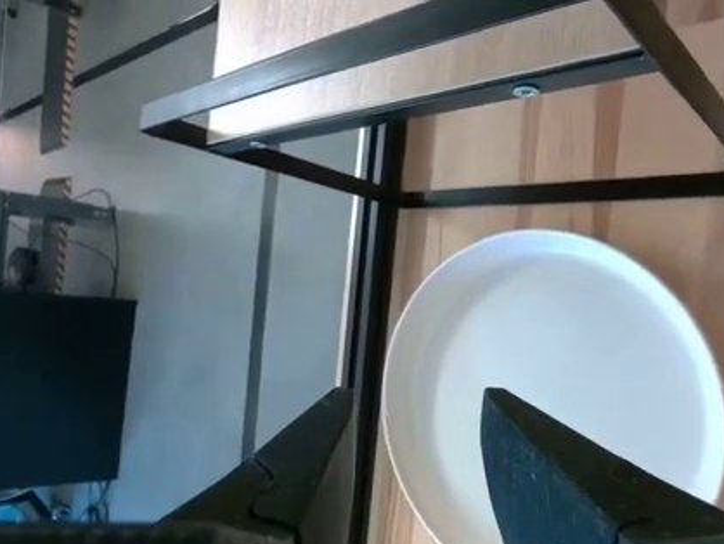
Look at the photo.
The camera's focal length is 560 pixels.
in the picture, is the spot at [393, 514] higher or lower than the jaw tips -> lower
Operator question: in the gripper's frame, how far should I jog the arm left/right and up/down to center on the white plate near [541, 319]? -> right 0.079 metres and down 0.050 metres
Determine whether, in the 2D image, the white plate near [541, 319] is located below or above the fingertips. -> above
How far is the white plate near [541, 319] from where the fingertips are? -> 0.210 metres
